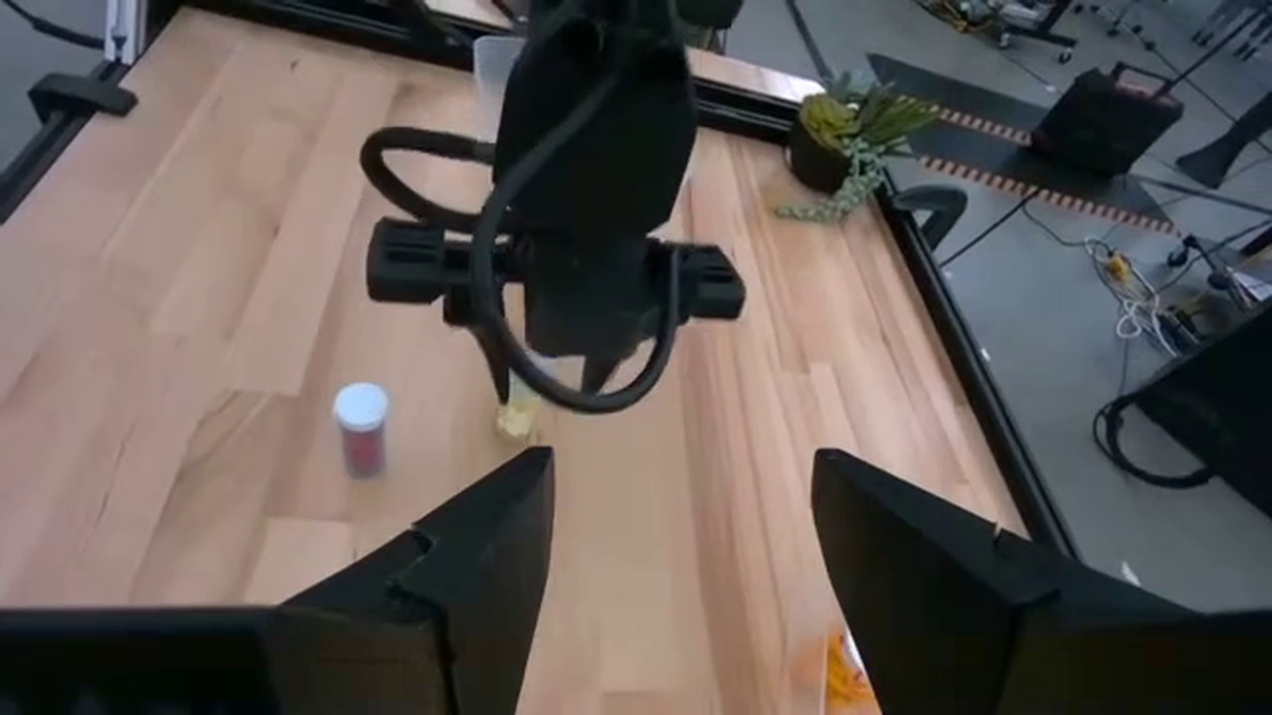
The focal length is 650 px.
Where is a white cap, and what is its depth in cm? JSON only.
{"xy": [360, 408], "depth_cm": 32.9}
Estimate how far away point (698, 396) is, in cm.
47.9
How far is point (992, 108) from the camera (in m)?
3.276
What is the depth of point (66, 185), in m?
0.433
